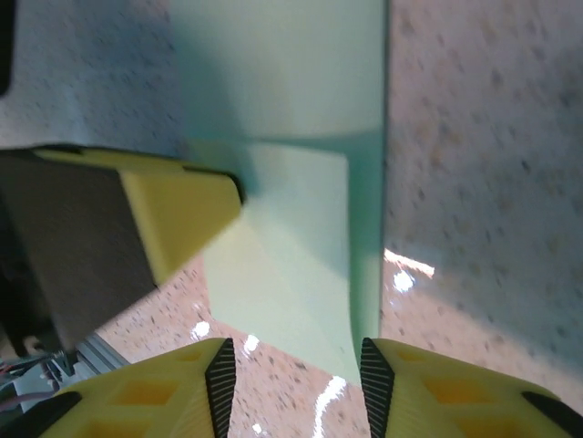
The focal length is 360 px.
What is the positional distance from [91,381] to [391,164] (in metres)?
0.090

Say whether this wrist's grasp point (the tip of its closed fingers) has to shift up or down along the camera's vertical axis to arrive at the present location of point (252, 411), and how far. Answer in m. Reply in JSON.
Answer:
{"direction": "down", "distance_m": 0.066}

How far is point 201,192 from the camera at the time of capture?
0.373 feet

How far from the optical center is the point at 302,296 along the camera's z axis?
0.142m

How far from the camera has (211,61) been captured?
137 millimetres

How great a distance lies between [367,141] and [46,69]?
0.767ft

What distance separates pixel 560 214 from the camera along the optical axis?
0.082 metres

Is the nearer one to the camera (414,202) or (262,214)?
(414,202)

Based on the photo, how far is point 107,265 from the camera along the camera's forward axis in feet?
0.331

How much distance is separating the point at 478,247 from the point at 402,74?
51 millimetres

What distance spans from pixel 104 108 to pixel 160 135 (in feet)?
0.177

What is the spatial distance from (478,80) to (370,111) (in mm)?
29

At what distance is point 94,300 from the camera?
0.103 metres

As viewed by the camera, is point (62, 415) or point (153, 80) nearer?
point (62, 415)

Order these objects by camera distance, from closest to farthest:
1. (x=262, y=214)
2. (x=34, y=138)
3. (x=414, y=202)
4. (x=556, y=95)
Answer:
(x=556, y=95)
(x=414, y=202)
(x=262, y=214)
(x=34, y=138)

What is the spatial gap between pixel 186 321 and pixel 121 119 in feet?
0.385

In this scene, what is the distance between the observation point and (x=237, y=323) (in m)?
0.175

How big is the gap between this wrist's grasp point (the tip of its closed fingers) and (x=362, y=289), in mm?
39

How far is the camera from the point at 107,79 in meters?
0.187

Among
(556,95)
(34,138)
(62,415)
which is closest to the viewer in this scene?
(62,415)

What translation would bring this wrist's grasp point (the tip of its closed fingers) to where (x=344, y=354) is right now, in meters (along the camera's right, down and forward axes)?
(0.018, 0.016, 0.043)

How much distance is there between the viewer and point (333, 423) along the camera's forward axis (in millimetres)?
151

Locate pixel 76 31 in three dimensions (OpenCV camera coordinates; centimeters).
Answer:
(-11.8, -10.4, 19.3)

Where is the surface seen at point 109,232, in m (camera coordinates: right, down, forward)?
(-0.051, 0.003, 0.099)

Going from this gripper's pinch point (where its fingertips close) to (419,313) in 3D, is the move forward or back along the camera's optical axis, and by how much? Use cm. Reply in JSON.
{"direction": "forward", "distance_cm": 1.9}

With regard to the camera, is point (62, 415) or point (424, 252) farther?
point (424, 252)

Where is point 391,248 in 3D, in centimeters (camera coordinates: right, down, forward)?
(3.1, 0.8, 11.2)
